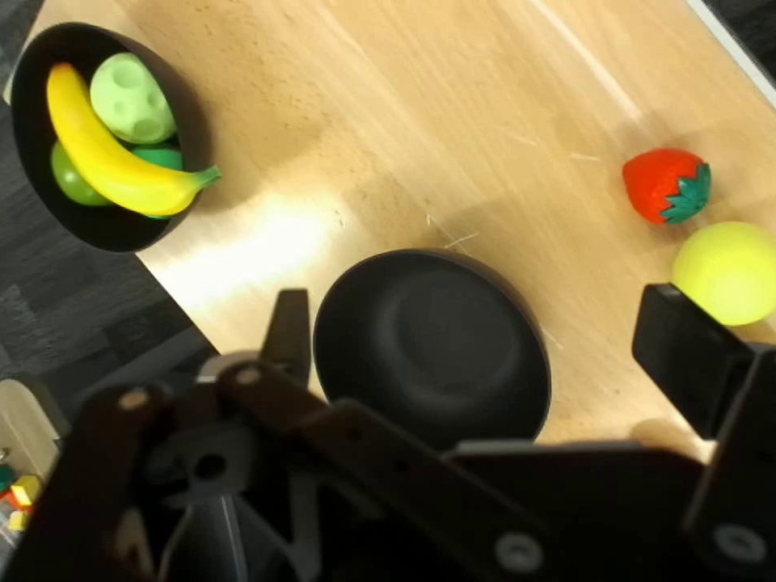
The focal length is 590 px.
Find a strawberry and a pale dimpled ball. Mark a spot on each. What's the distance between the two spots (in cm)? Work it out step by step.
Strawberry: pixel (651, 185), depth ≈ 32.2 cm
Pale dimpled ball: pixel (132, 97), depth ≈ 43.3 cm
Offset in the image plane ≈ 34.0 cm
Depth offset = 43.3 - 32.2 = 11.1 cm
Distance = √(offset in the image plane² + depth offset²) = √(34.0² + 11.1²) = 35.8 cm
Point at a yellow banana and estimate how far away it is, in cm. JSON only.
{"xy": [100, 158], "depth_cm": 41.9}
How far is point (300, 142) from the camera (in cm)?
46.1
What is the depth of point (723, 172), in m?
0.354
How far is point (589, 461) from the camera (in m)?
0.089
